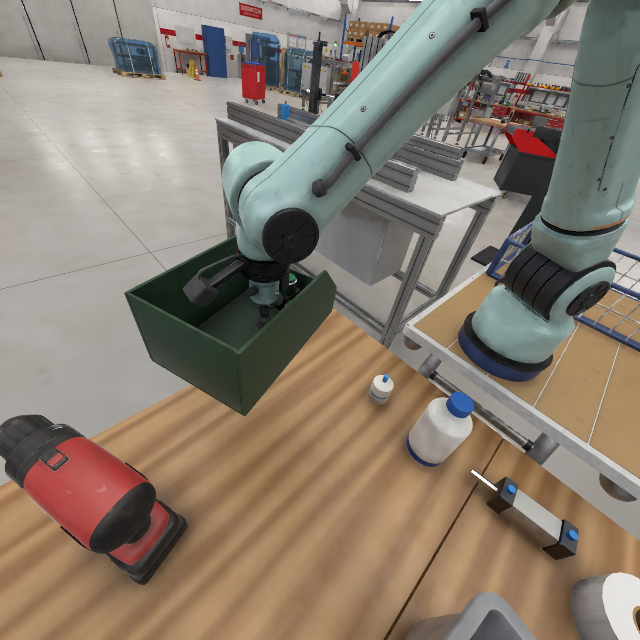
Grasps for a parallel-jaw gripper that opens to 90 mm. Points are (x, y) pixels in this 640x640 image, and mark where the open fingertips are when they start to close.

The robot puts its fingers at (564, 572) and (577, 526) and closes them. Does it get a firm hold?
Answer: No

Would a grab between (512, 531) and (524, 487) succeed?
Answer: Yes

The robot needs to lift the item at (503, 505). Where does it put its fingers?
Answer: [[517, 535], [523, 489]]

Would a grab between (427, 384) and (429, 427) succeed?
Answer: No

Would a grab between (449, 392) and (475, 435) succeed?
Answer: Yes

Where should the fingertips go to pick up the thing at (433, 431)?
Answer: [[430, 397], [474, 433]]

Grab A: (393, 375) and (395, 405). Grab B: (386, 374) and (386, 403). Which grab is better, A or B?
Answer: B

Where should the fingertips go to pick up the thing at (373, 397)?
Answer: [[366, 379], [397, 396]]

